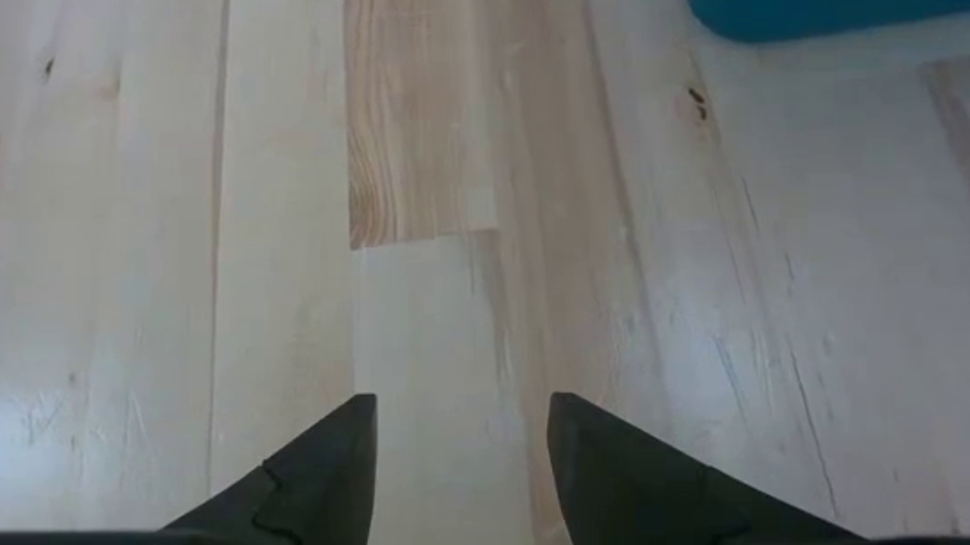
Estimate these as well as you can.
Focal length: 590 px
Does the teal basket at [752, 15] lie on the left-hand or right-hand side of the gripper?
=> right
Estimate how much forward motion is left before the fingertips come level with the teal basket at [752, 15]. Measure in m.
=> 0.08
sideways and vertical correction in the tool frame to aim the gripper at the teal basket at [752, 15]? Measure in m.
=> right by 0.08, up by 0.08
